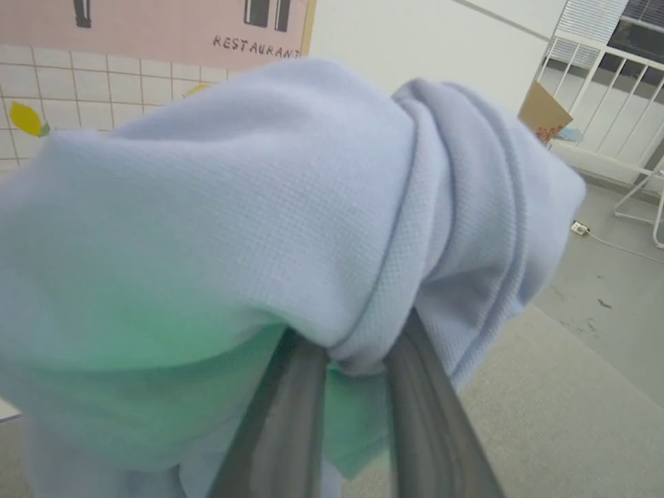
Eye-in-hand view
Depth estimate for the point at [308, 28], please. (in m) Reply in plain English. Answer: The distance between the lens and the point at [308, 28] is 0.636 m.
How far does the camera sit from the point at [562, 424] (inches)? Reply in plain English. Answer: Along the camera's viewing axis, the point at [562, 424] is 16.9 in out.
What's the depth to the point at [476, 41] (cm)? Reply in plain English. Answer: The point at [476, 41] has a depth from the camera of 111.3 cm.
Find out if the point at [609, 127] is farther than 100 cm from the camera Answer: Yep
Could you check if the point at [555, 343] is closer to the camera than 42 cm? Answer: Nope
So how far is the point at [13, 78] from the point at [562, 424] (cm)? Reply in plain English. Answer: In the real scene, the point at [13, 78] and the point at [562, 424] are separated by 88.6 cm, point to point.
